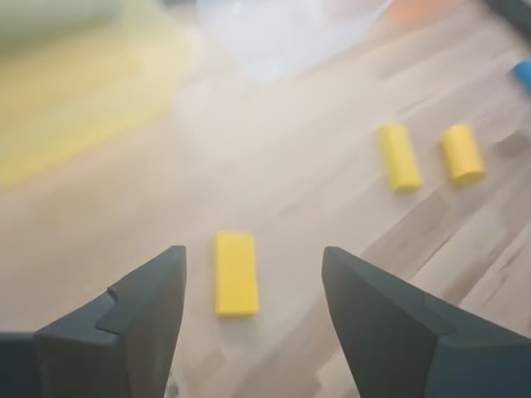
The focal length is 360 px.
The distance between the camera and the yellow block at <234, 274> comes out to 26.4 centimeters.
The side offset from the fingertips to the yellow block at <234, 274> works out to 0.6 centimeters left.
